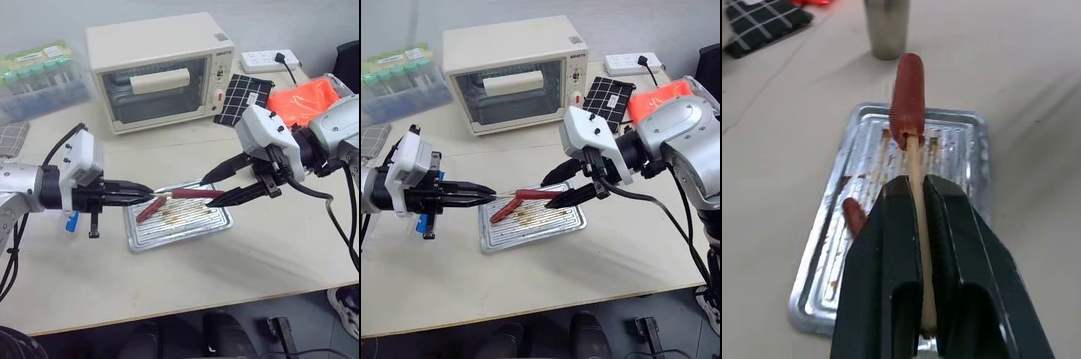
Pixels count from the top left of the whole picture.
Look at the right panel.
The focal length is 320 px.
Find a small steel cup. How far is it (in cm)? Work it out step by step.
Position in the image: (886, 18)
Edges: (866, 16), (908, 19)
Apparent size = √((908 − 866)² + (19 − 16)²) = 42 px
Actual size ≈ 5.1 cm
Distance = focal length × actual size / apparent size = 320 × 5.1 / 42 = 38.9 cm
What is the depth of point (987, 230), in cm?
6.9
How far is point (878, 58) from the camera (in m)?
0.417
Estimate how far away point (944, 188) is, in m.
0.082
